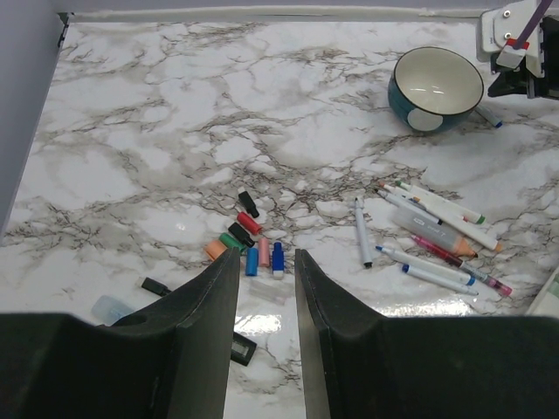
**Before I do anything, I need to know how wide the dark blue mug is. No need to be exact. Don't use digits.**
eleven centimetres

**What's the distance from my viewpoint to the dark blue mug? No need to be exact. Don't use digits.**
forty-eight centimetres

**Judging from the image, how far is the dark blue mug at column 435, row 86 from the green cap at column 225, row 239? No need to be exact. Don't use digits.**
thirty-six centimetres

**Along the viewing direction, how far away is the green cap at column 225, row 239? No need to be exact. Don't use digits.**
thirty-eight centimetres

